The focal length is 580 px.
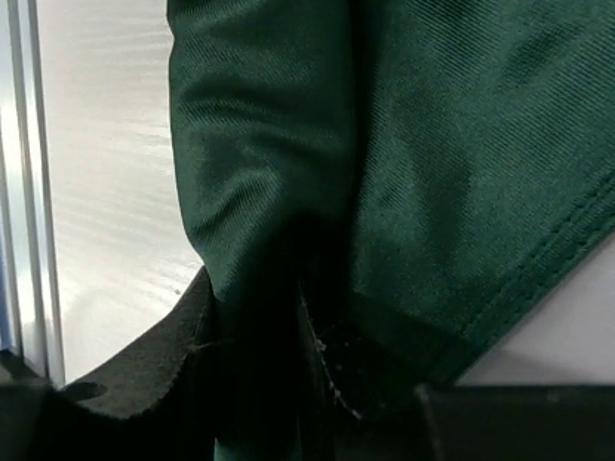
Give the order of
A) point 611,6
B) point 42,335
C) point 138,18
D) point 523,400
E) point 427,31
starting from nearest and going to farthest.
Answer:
point 523,400 < point 611,6 < point 427,31 < point 138,18 < point 42,335

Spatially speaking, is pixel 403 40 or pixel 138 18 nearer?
pixel 403 40

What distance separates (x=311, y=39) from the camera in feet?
0.374

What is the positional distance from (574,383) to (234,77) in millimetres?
87

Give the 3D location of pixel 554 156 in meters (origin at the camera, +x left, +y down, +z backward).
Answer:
(-0.043, -0.013, -0.104)

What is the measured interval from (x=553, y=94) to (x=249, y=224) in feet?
0.199

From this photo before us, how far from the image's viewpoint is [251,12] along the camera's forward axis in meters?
0.110

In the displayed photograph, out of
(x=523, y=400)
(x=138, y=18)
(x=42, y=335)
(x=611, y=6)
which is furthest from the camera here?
(x=42, y=335)

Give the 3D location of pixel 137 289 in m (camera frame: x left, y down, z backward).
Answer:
(0.063, 0.022, -0.211)

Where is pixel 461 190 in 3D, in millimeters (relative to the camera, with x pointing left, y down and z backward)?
(-30, -8, -116)

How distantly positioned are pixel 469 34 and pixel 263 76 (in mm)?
40

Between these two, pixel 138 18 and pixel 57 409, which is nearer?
pixel 57 409

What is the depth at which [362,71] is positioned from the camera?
0.126 metres

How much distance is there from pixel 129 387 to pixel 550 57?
0.286ft

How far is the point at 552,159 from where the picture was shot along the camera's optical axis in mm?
104

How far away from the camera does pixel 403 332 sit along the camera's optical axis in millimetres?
130

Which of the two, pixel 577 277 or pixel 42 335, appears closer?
pixel 577 277

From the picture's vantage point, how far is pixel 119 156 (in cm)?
20.2

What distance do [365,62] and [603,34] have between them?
0.047m

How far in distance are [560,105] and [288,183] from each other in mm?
51

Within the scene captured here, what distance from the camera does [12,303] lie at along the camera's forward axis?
29.2cm

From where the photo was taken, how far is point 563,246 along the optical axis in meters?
0.106

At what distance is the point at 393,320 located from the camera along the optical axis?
13.1 centimetres
